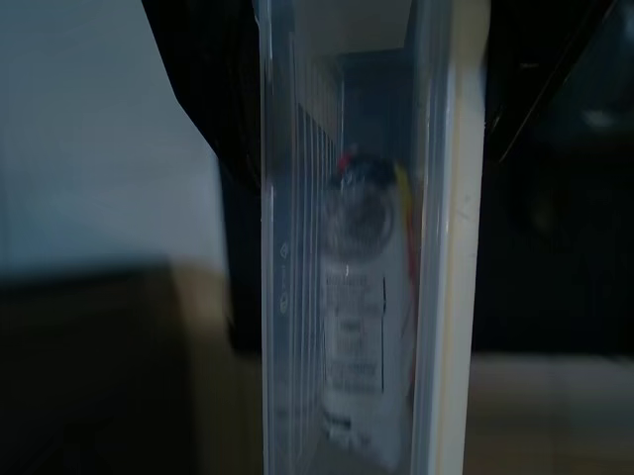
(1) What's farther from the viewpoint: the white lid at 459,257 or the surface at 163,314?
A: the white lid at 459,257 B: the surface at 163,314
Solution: B
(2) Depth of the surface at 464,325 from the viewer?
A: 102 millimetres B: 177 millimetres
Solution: A
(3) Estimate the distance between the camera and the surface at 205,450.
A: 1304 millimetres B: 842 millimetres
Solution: B
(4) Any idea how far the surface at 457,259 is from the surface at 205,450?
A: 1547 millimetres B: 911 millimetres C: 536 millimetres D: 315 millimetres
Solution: B
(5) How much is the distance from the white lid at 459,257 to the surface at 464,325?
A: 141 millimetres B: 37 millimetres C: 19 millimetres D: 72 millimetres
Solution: C
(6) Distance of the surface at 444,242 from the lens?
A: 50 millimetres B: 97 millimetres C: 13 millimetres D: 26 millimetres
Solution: B
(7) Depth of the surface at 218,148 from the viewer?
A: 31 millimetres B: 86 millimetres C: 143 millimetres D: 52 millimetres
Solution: B
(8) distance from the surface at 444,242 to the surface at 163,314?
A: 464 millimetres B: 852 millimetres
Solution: B
